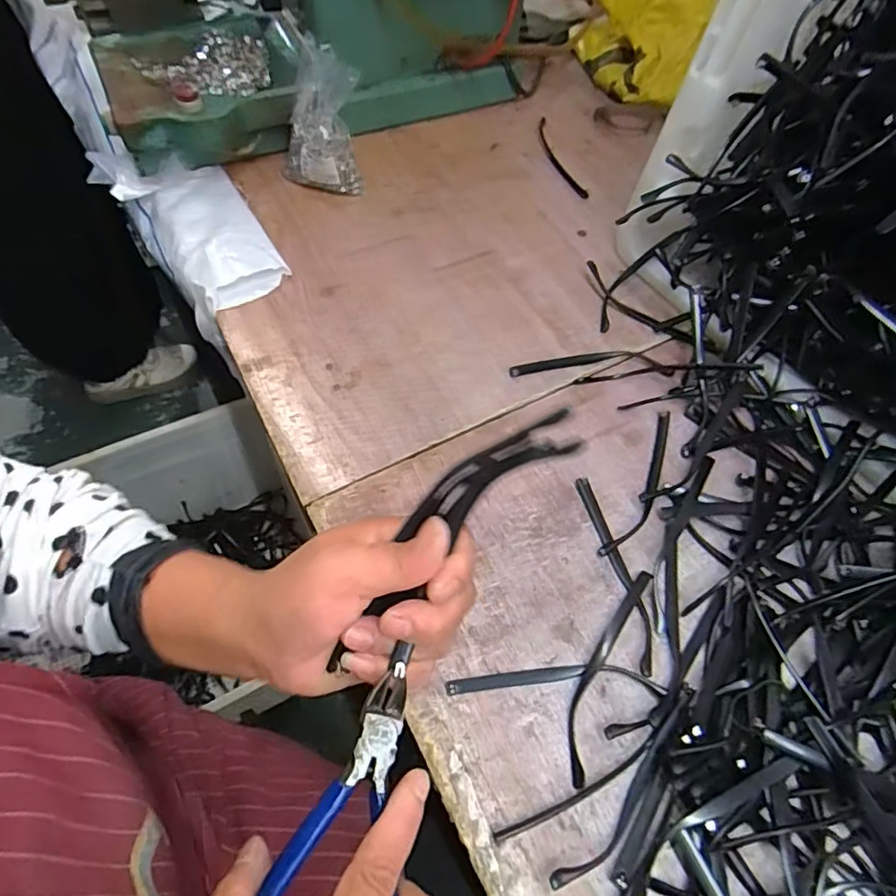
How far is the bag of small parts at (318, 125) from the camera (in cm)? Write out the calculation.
Edges: (329, 47), (312, 188)
Actual size ≈ 13.2 cm
Size in pixels = √((329 - 312)² + (188 - 47)²) = 142 px
Focal length ≈ 570 px
Depth = focal length × actual size / size in pixels = 570 × 13.2 / 142 = 53.0 cm
